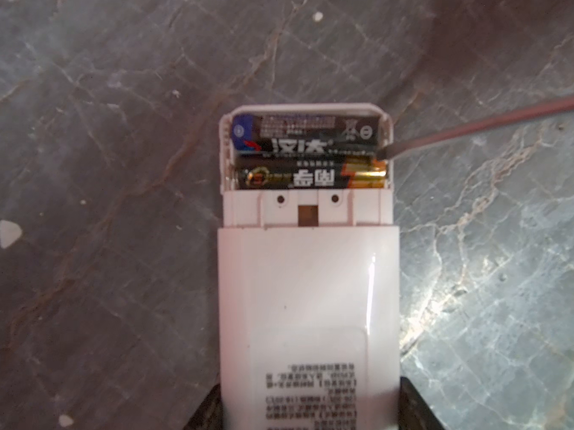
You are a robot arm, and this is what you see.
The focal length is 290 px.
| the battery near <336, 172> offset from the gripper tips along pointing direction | 2.2cm |
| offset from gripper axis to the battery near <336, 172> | Right by 0.9cm, then up by 6.5cm |
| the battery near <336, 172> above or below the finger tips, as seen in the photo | Above |
